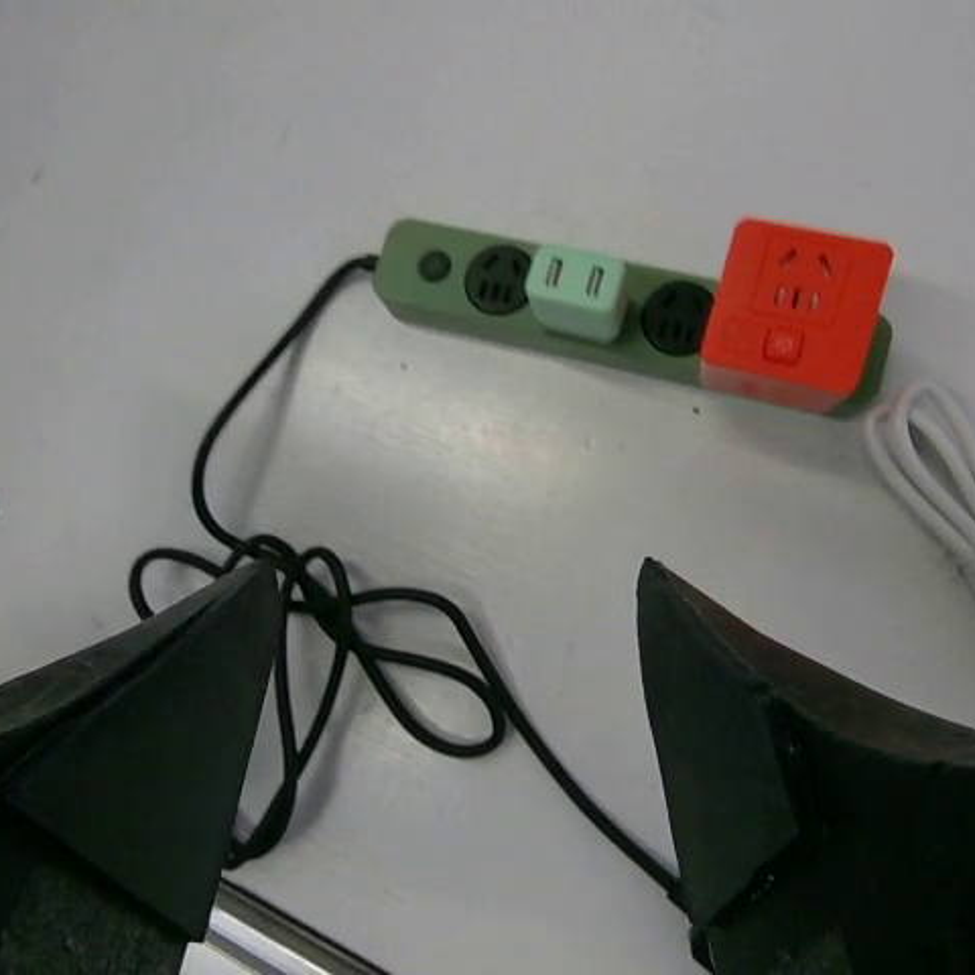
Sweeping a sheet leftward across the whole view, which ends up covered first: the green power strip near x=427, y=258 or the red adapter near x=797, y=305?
the red adapter

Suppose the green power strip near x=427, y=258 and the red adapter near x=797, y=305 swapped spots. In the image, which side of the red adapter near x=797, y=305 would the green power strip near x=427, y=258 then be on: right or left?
right

